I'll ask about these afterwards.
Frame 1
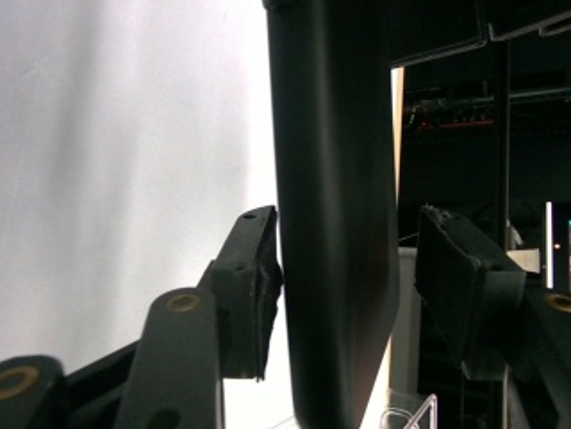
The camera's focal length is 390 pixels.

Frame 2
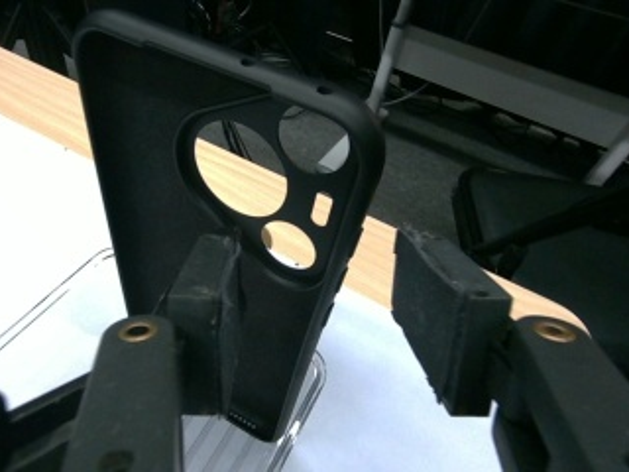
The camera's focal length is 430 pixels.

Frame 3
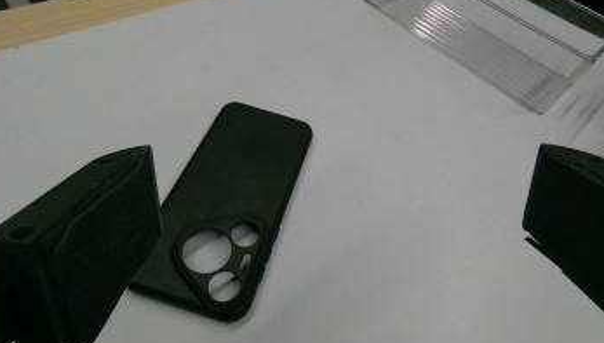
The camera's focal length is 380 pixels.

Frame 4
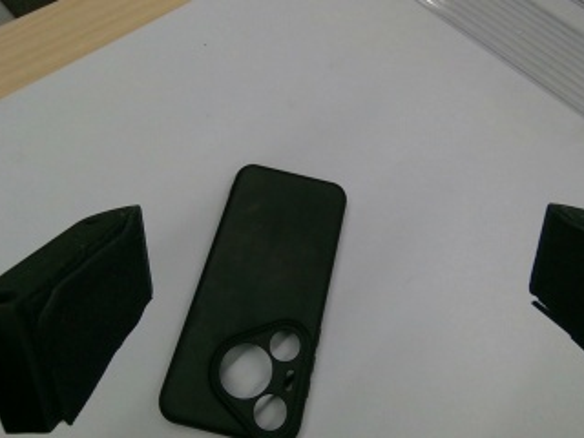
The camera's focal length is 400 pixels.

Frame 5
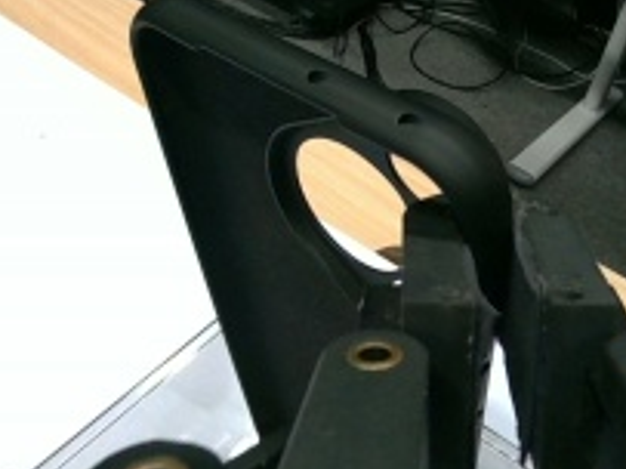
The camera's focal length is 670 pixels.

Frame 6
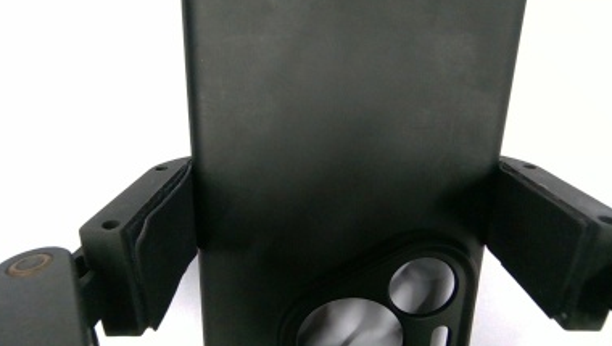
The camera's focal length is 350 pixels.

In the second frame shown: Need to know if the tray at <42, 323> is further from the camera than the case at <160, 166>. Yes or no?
yes
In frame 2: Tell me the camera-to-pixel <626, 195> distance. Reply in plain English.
It's about 16 inches away.
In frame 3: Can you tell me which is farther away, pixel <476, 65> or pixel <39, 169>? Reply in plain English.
Probably pixel <476, 65>.
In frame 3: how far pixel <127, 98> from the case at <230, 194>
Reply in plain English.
My estimate is 5 inches.
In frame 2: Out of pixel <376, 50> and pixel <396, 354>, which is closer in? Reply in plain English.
Pixel <396, 354> is nearer the lens.
